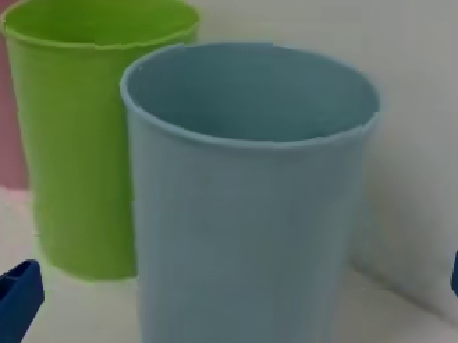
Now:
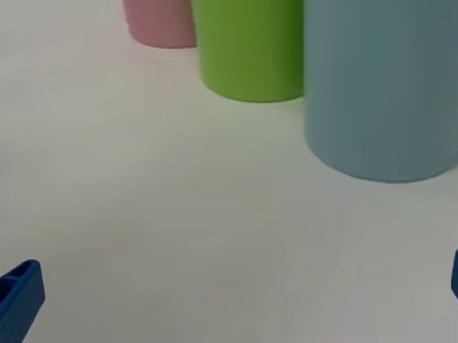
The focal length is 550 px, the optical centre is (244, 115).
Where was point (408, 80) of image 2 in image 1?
[248, 311]
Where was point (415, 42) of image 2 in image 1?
[254, 273]
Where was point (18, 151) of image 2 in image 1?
out of view
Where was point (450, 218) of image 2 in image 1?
out of view
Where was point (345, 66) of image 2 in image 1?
[174, 287]
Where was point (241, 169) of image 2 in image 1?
out of view
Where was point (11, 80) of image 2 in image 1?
out of view
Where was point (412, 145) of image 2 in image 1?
out of view
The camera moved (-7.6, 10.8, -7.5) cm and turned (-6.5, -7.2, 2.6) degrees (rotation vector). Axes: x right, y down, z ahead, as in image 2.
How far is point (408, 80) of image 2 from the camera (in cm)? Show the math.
Same point in image 1: (248, 311)
Lens distortion: small
Corrected for the turn = (248, 311) rotated by (6.5, 7.2, -2.6) degrees = (324, 243)
Disparity in y = 243 − 80 = 163 px
Pixels from centre = 243 − 115 = 128 px
Depth = (focal length × move down − pixels from centre × move ahead) / disparity = (550 × 10.8 − 128 × (-7.5)) / 163 = (5940 − (-960)) / 163 = 6900 / 163 = 42.3 cm
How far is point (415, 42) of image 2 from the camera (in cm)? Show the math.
Same point in image 1: (254, 273)
Lens distortion: small
Corrected for the turn = (254, 273) rotated by (6.5, 7.2, -2.6) degrees = (328, 206)
Disparity in y = 206 − 42 = 164 px
Pixels from centre = 206 − 115 = 91 px
Depth = (focal length × move down − pixels from centre × move ahead) / disparity = (550 × 10.8 − 91 × (-7.5)) / 164 = (5940 − (-682.5)) / 164 = 6622.5 / 164 = 40.4 cm
